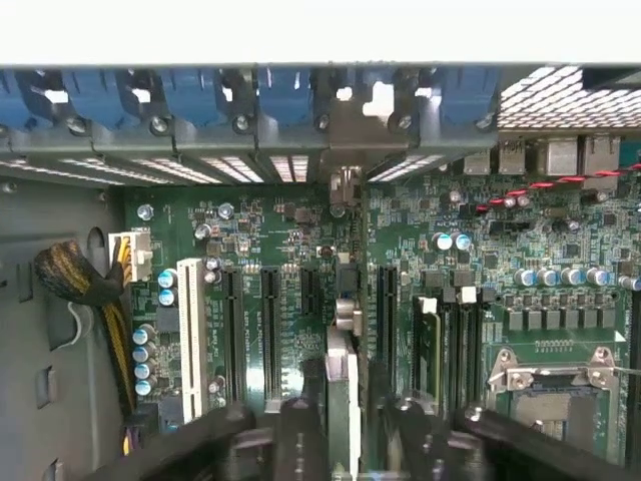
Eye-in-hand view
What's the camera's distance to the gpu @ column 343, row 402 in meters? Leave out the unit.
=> 0.138
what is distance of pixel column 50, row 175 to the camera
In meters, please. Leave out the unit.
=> 0.132
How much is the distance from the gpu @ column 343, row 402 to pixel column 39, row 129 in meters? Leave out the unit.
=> 0.121
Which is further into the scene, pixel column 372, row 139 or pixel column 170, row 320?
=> pixel column 170, row 320
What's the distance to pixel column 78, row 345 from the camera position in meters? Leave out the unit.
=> 0.173
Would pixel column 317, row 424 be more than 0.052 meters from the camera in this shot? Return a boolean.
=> True
